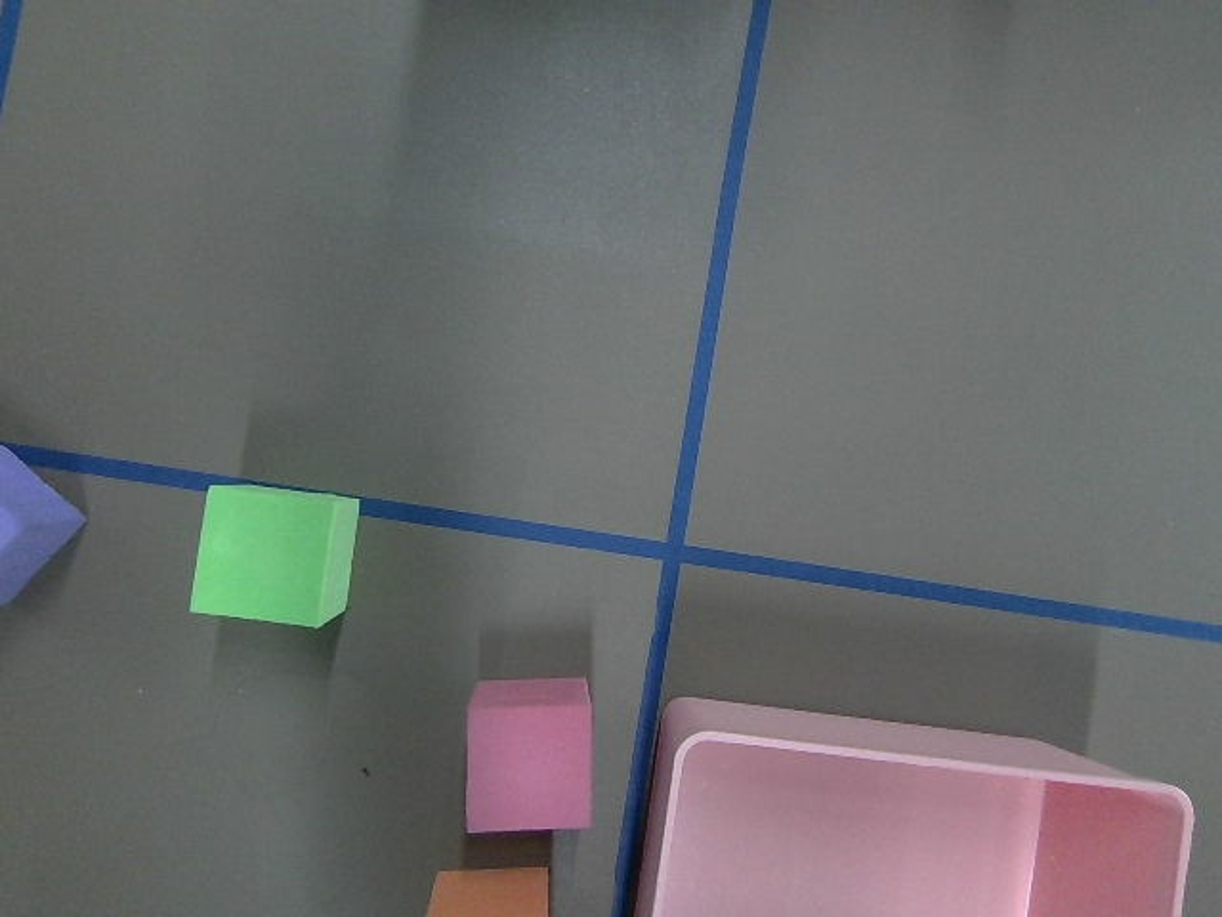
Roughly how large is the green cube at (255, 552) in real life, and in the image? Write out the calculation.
Physical span ≈ 7.1 cm
Edge pixels: (199, 545), (349, 564)
Span in the image = √((349 - 199)² + (564 - 545)²) = 151 px
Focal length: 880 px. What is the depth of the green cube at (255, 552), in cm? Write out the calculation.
Depth = focal length × physical span / span in the image = 880 × 7.1 / 151 = 41.4 cm
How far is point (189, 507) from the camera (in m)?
0.472
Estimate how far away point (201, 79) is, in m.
0.477
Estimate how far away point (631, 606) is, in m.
0.489
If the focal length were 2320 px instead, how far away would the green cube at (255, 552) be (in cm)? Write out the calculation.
Depth = focal length × physical span / span in the image = 2320 × 7.1 / 151 = 109.1 cm
